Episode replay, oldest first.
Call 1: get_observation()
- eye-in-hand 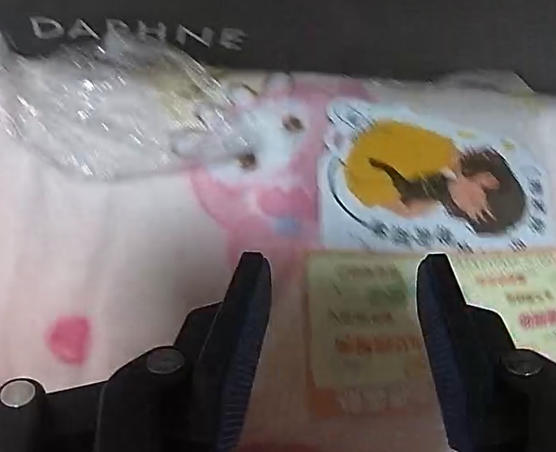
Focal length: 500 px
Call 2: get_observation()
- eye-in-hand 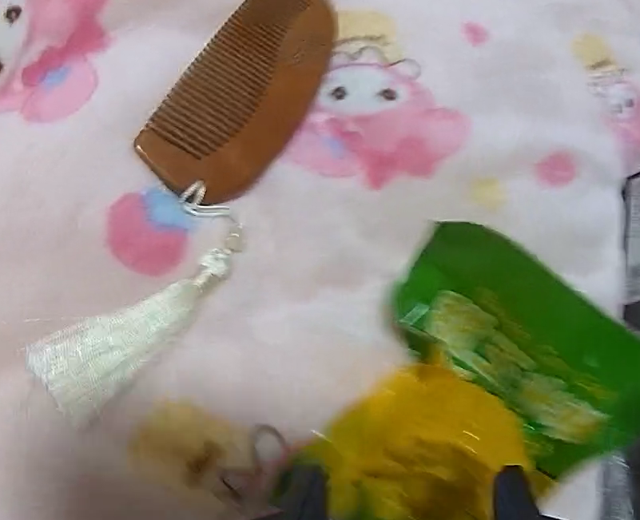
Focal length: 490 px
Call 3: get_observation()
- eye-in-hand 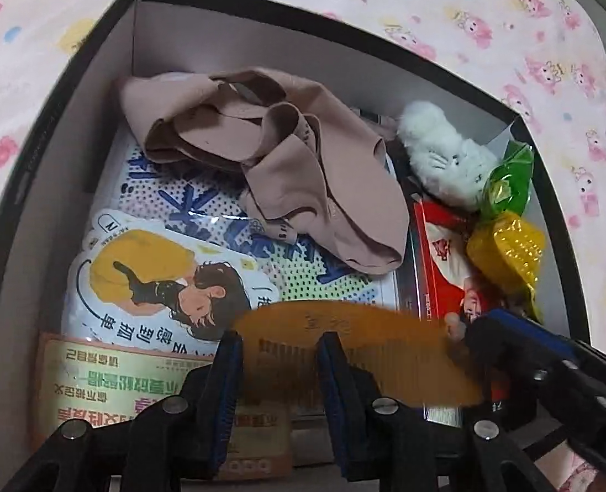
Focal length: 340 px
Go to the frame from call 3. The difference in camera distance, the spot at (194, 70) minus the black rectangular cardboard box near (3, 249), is 11 cm.
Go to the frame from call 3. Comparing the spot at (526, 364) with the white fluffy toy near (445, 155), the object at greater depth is the white fluffy toy near (445, 155).
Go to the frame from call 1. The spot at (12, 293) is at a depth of 13 cm.
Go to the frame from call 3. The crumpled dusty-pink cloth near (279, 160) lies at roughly 15 cm from the camera.
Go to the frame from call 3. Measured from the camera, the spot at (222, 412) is 7 cm away.
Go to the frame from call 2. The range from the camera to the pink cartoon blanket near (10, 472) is 11 cm.
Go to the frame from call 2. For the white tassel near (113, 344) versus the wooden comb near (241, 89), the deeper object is the wooden comb.
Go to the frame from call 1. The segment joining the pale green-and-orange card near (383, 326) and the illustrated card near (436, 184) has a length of 5 cm.
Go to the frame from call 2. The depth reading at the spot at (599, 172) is 24 cm.
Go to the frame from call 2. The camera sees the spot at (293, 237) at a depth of 17 cm.
